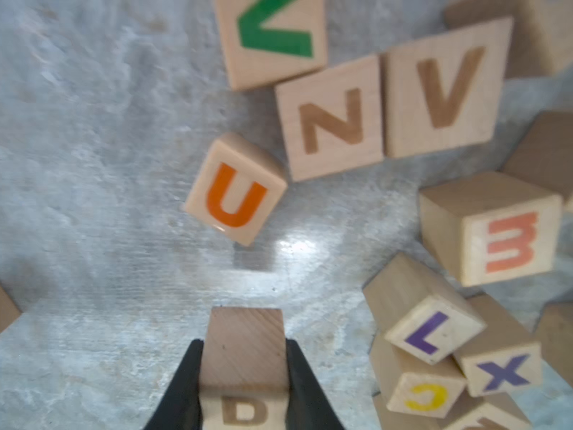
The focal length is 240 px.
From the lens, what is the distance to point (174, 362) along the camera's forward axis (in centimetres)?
16.6

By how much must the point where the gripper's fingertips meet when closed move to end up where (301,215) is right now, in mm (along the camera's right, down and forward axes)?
(20, -50, 29)

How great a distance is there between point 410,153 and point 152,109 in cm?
10.4

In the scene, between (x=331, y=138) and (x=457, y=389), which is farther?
(x=457, y=389)

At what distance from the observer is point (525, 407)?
18.4 cm

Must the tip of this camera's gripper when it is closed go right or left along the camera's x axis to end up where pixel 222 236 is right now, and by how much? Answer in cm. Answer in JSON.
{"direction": "left", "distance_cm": 2.2}

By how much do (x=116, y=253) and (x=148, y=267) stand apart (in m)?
0.020

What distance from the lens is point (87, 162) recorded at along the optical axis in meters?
0.108

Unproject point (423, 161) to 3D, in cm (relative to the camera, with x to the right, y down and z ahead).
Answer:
(5.9, -2.2, 11.5)

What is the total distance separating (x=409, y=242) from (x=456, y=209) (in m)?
0.034

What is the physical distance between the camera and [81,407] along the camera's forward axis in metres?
0.189

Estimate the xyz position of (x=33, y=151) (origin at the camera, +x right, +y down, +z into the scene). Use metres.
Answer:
(-0.128, -0.030, 0.104)

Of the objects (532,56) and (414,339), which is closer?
(532,56)

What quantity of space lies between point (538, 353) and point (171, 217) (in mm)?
178

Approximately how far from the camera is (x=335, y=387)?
0.576 feet

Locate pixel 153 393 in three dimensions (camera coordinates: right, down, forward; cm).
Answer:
(-10.7, 13.4, 18.0)

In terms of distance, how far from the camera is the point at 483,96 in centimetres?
7.8

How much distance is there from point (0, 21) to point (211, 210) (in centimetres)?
11.7

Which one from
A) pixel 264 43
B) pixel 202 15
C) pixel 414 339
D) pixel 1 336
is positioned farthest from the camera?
pixel 1 336

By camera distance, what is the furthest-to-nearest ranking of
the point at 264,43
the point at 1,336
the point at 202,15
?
the point at 1,336 → the point at 202,15 → the point at 264,43

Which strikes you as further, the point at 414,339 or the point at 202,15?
the point at 414,339

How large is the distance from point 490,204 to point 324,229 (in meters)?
0.062

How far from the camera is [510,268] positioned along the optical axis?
10.2 cm

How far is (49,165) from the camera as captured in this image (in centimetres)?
10.8

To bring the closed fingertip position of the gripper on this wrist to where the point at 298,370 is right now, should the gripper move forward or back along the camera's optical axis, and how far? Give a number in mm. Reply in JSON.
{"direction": "back", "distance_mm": 19}

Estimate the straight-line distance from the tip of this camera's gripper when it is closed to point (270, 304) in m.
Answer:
0.051

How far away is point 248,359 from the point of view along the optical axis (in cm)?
8.0
